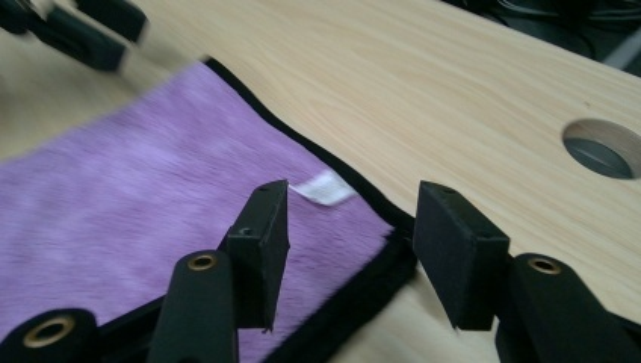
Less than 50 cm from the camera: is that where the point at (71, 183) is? yes
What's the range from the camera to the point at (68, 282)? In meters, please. 0.160
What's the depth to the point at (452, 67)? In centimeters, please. 25.3
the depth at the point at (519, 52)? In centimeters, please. 26.1
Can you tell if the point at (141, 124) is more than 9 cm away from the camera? yes
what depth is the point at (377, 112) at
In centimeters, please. 22.7
